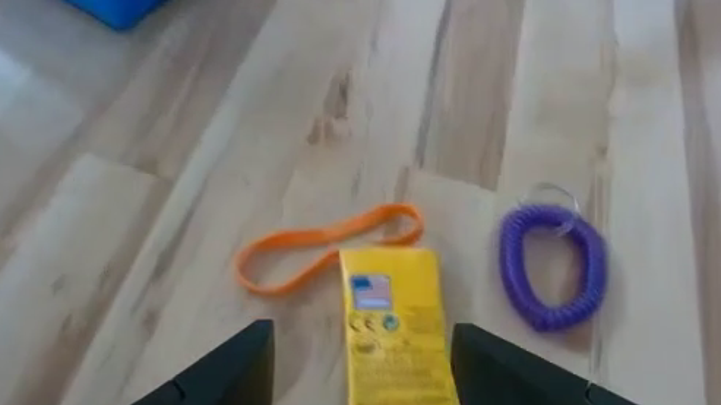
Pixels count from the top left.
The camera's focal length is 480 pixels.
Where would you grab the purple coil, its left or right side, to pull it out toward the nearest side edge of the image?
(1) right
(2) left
(1) right
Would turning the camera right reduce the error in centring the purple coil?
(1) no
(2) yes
(2) yes
